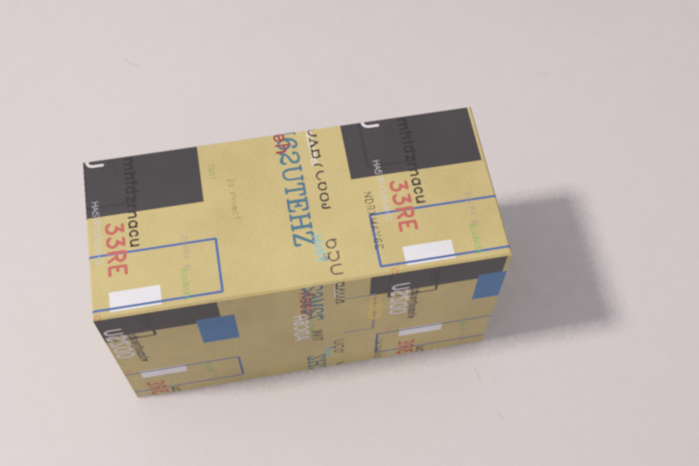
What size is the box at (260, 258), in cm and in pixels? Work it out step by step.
Actual size: about 15.6 cm
Edge pixels: (90, 283), (503, 223)
Size in pixels = sqrt((503 - 90)^2 + (283 - 223)^2) = 417 px
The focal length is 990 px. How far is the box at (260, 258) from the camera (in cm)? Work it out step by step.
Depth = focal length * actual size / size in pixels = 990 * 15.6 / 417 = 37.0 cm
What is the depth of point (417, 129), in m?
0.395
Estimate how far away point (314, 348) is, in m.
0.420
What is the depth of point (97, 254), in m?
0.368
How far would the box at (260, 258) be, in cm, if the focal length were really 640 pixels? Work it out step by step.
Depth = focal length * actual size / size in pixels = 640 * 15.6 / 417 = 23.9 cm
